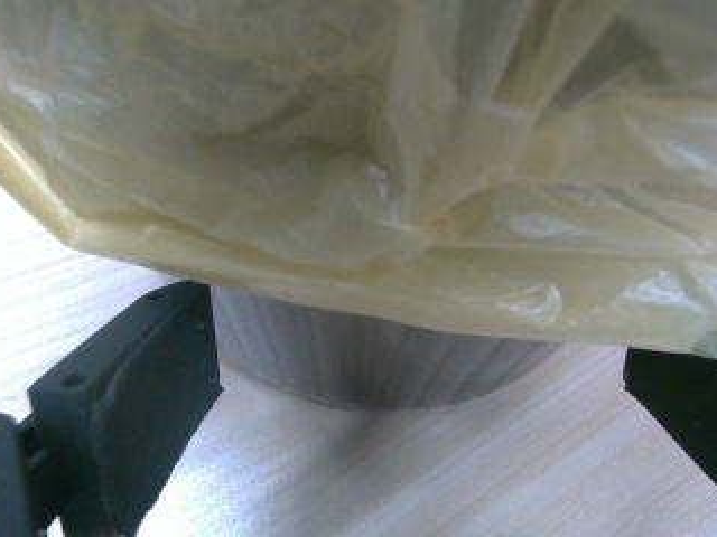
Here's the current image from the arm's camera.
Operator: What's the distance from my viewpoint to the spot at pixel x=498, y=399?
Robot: 156 mm
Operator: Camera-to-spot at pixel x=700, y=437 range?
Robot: 76 mm
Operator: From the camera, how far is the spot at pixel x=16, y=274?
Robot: 170 mm
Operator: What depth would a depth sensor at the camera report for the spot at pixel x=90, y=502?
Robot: 63 mm
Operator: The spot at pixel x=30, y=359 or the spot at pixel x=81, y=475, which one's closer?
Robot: the spot at pixel x=81, y=475
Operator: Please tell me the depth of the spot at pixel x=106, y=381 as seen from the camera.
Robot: 65 mm
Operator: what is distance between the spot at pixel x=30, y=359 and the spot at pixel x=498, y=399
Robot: 149 mm
